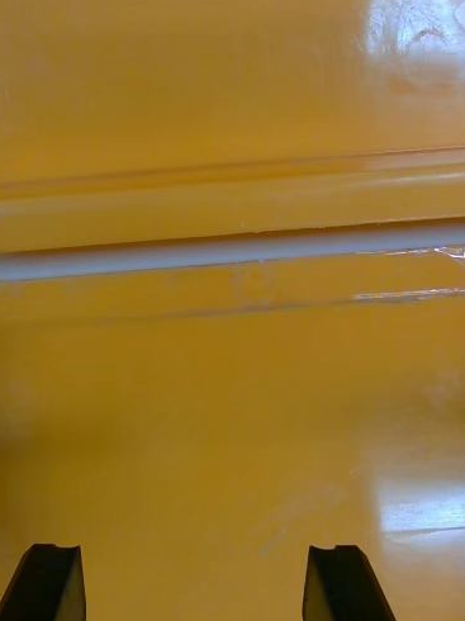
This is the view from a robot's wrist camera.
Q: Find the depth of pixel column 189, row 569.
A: 0.253 m
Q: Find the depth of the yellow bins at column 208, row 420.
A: 0.231 m
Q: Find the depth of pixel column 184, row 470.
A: 0.238 m
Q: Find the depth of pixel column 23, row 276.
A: 0.147 m
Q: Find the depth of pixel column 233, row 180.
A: 0.145 m
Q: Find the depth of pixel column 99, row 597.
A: 0.254 m
